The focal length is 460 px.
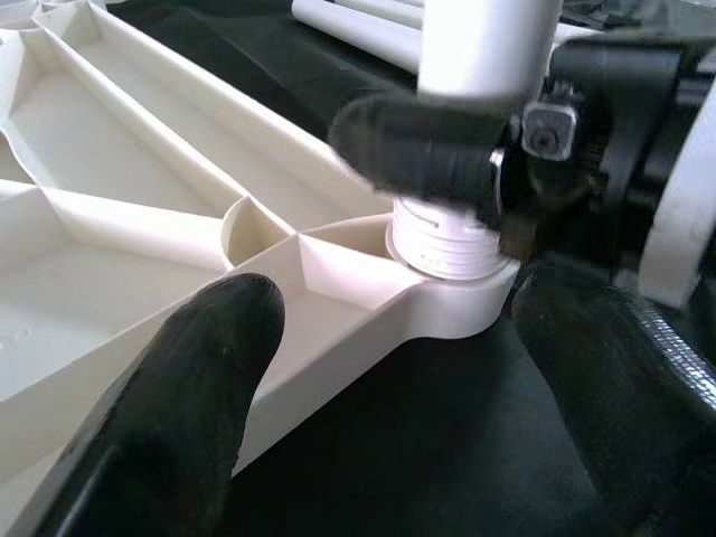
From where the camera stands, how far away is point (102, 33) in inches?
16.87

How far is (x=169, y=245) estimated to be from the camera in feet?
0.726

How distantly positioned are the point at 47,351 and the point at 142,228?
0.223ft

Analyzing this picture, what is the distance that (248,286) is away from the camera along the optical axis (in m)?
0.090

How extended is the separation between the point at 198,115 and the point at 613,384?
0.334 m

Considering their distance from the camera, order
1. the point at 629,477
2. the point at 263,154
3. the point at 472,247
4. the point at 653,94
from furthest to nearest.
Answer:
1. the point at 263,154
2. the point at 472,247
3. the point at 653,94
4. the point at 629,477

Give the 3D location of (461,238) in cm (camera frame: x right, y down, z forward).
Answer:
(3.7, -1.0, 17.1)

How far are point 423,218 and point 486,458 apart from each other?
0.318 ft

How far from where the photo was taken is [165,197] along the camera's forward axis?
0.268 m

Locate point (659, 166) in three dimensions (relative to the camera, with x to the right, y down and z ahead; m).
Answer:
(0.062, -0.021, 0.094)

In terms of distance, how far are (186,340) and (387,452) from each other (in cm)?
13.1

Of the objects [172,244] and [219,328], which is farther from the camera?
[172,244]

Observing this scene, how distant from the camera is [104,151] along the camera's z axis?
0.302 m

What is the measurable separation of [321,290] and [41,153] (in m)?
0.232

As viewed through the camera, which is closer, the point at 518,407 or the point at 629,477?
the point at 629,477

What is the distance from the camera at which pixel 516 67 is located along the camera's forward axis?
131 millimetres

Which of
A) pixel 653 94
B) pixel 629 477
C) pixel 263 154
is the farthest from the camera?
pixel 263 154

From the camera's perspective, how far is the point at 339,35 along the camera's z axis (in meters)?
0.500

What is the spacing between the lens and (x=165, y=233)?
21.7cm

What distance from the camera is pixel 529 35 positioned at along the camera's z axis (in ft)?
0.416

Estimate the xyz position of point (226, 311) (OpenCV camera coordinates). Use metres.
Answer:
(-0.024, 0.008, 0.079)

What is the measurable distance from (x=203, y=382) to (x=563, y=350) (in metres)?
0.060

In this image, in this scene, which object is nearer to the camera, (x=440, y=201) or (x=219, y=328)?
(x=219, y=328)
